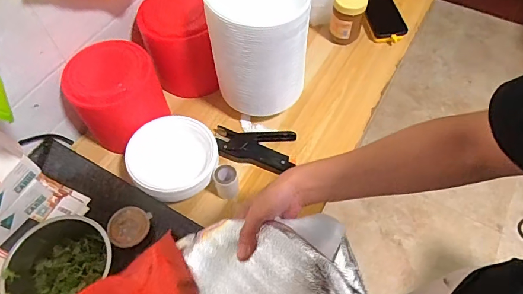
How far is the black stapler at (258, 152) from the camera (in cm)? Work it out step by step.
Edges: (215, 131), (296, 138)
Physical size ≈ 15.7 cm
Apparent size = √((296 - 215)² + (138 - 131)²) = 81 px
Focal length ≈ 390 px
Depth = focal length · physical size / apparent size = 390 · 15.7 / 81 = 75.6 cm
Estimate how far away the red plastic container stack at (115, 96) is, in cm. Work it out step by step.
Edges: (86, 47), (142, 126)
Physical size ≈ 18.2 cm
Apparent size = √((142 - 86)² + (126 - 47)²) = 97 px
Depth = focal length · physical size / apparent size = 390 · 18.2 / 97 = 73.2 cm
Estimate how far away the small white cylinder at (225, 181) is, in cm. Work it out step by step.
Edges: (225, 164), (225, 199)
Physical size ≈ 6.2 cm
Apparent size = 199 - 164 = 35 px
Depth = focal length · physical size / apparent size = 390 · 6.2 / 35 = 69.1 cm
